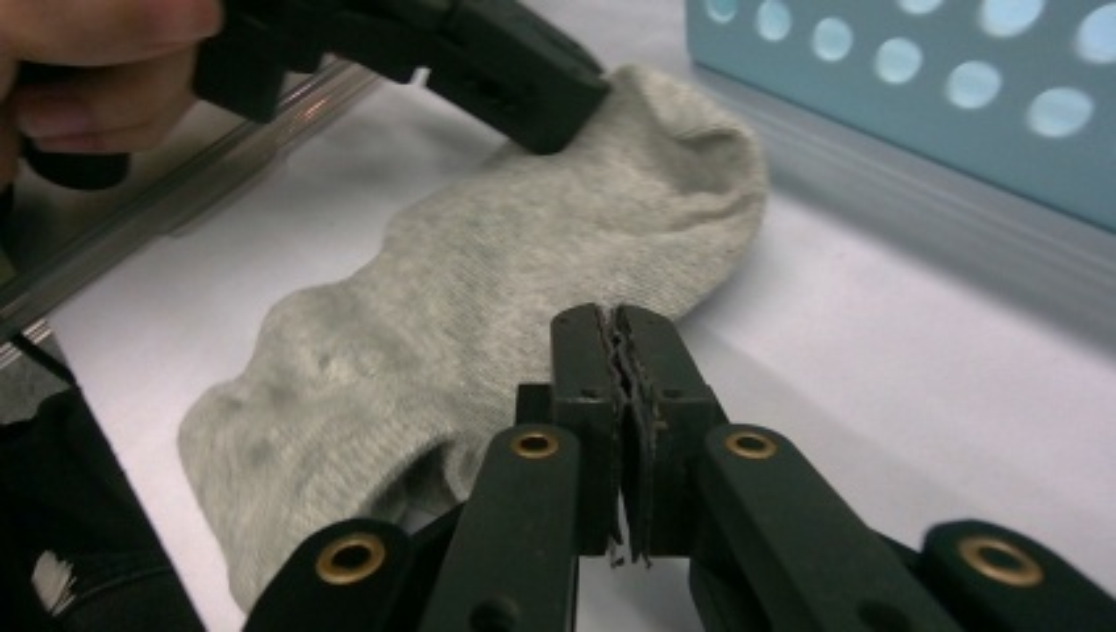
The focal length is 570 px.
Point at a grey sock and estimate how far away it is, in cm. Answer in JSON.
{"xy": [461, 304], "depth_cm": 11.2}
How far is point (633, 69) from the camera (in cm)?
11.8
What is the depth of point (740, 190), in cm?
10.5
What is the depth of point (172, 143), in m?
0.180
